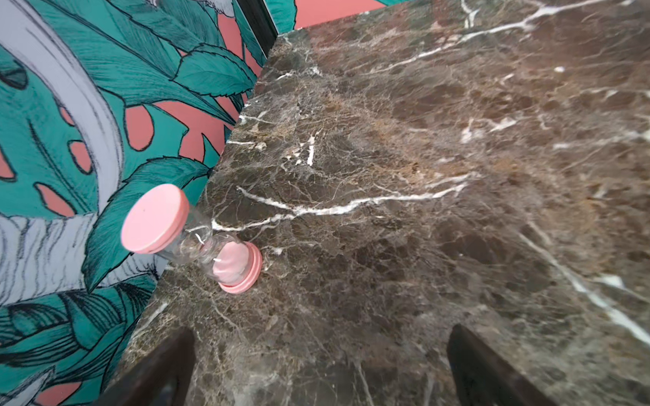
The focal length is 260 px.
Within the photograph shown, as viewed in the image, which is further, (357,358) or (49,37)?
(49,37)

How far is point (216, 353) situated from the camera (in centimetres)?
20.9

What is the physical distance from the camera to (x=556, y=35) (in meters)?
0.247

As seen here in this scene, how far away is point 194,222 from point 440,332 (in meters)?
0.173

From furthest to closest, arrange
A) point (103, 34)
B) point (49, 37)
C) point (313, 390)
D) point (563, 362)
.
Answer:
point (103, 34), point (49, 37), point (313, 390), point (563, 362)

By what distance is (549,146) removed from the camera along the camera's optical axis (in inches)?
7.90

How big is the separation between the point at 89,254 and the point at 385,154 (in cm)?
29.8

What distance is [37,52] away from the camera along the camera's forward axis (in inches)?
8.06

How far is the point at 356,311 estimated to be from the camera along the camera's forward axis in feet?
0.625

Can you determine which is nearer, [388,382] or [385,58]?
[388,382]

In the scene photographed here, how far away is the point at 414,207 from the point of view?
0.213 m

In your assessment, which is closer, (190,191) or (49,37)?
(49,37)

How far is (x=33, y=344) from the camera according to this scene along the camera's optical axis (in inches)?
8.46

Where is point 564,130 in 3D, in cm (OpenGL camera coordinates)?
(18.5, 5.3, -20.3)

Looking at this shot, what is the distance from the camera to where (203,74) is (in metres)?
0.358

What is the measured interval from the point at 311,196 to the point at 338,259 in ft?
0.219

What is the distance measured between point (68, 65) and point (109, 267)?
7.23 inches

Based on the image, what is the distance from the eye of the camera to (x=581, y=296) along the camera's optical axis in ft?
0.509

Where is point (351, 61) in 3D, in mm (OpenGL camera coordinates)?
(34, 176, -336)

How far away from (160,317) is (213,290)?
2.30 inches

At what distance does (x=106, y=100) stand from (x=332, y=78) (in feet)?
0.818

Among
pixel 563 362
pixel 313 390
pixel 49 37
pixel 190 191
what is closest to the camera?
pixel 563 362

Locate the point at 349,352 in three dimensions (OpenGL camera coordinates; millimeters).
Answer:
(17, -94, -180)
